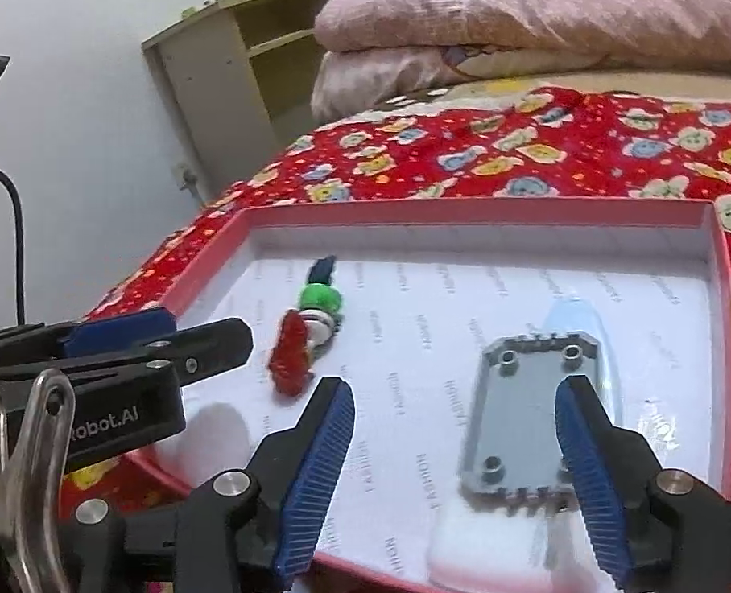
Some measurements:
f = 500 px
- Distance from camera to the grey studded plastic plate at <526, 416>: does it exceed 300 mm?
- no
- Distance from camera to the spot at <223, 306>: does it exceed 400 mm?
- no
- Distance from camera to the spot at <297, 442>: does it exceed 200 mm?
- no
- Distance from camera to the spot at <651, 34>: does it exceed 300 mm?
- yes
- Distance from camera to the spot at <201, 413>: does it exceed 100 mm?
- yes
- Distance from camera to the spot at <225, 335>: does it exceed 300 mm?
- no
